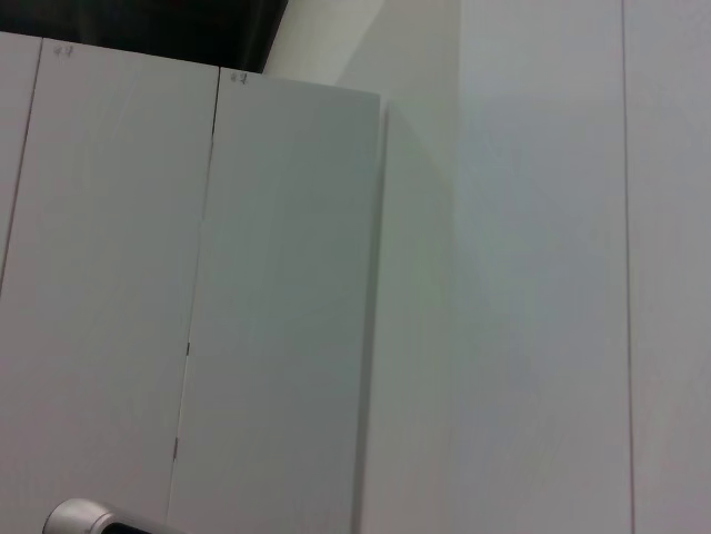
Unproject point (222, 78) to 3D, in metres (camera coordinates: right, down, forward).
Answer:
(-0.291, -0.395, 1.401)

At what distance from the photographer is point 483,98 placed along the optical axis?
944 mm

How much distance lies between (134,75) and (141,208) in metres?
0.279

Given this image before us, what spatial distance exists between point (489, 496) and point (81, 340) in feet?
2.607

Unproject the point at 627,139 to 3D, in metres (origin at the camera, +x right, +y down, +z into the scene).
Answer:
(0.247, -0.121, 0.635)

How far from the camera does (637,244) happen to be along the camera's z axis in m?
0.607

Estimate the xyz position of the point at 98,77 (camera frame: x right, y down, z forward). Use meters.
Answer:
(-0.521, -0.377, 1.337)

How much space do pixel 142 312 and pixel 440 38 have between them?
727 mm

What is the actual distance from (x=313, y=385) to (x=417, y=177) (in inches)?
17.68

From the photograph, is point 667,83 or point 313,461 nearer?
point 667,83

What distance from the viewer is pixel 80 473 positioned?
3.896 feet

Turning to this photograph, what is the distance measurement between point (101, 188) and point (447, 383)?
770 millimetres

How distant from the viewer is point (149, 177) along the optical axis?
1319mm

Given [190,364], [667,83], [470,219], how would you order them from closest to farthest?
[667,83], [470,219], [190,364]

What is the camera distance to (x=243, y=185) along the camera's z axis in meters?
1.363

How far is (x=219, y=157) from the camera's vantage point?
4.473ft

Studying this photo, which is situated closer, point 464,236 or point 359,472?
point 464,236

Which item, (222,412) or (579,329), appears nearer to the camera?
(579,329)

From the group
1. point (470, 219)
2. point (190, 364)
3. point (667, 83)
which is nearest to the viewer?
point (667, 83)

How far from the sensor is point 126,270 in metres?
1.271

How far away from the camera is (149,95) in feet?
4.449

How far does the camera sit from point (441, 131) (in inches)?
42.45

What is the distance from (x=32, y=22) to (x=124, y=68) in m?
3.573
